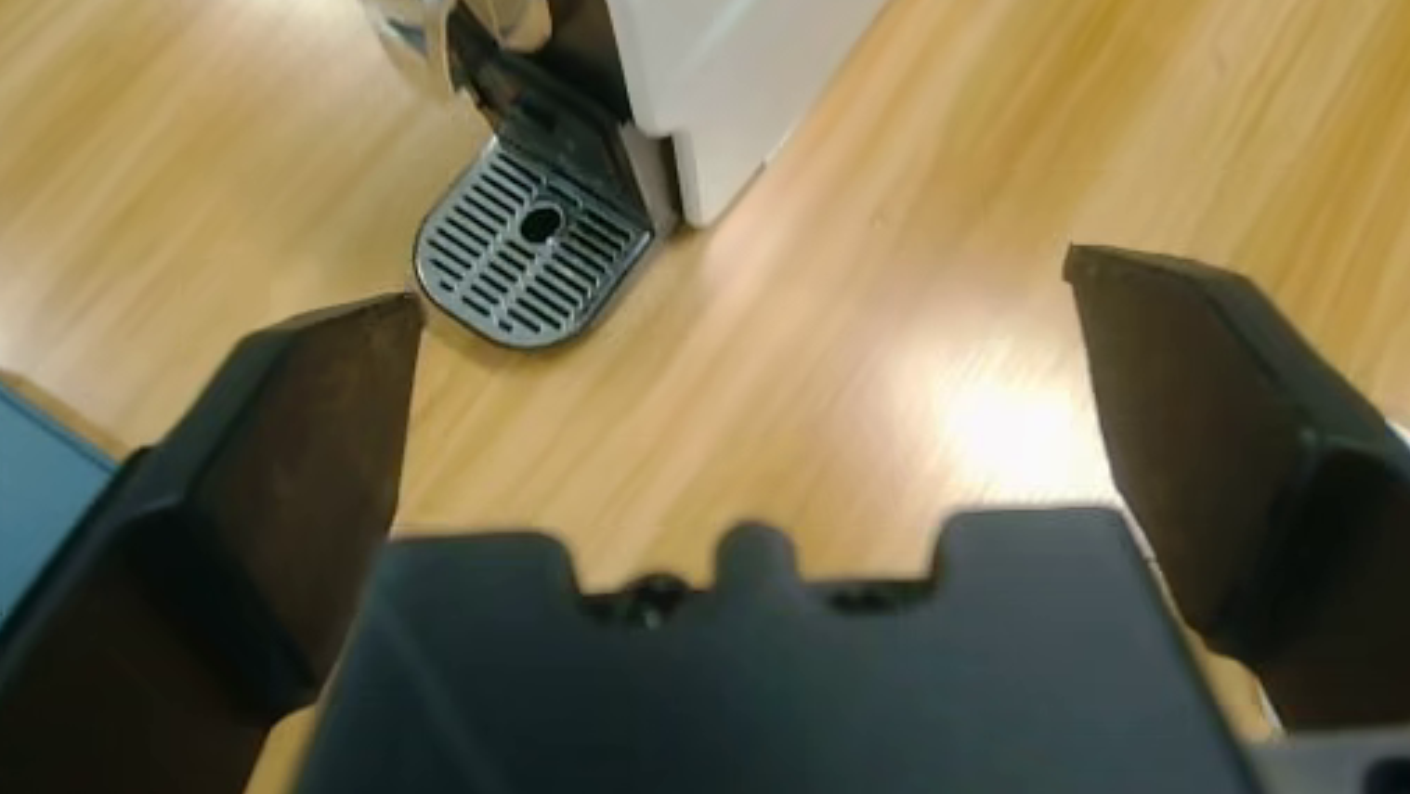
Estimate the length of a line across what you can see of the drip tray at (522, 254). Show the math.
Actual span ≈ 8.4 cm
Opposite edges: (443, 197), (606, 306)
Span in pixels = √((606 − 443)² + (306 − 197)²) = 196 px
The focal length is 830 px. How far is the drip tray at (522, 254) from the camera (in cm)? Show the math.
Distance from the camera = focal length × actual span / span in pixels = 830 × 8.4 / 196 = 35.6 cm
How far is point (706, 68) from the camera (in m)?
0.262
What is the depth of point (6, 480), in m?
0.339
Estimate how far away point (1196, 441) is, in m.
0.090
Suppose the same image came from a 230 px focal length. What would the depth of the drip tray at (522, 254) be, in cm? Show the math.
Distance from the camera = focal length × actual span / span in pixels = 230 × 8.4 / 196 = 9.9 cm
